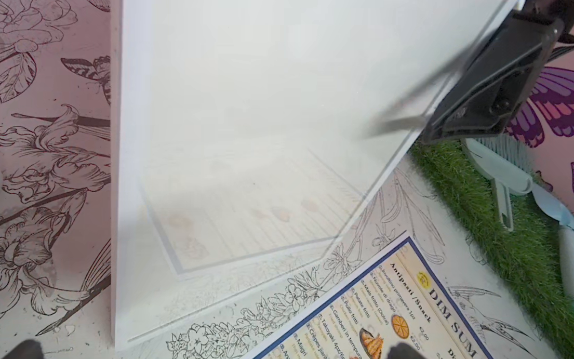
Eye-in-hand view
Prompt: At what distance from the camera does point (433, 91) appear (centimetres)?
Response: 25.2cm

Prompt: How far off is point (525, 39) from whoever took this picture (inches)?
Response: 8.9in

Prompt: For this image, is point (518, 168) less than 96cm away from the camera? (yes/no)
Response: yes

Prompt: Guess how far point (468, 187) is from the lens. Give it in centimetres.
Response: 52.4cm

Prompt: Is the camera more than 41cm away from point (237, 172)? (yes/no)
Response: no

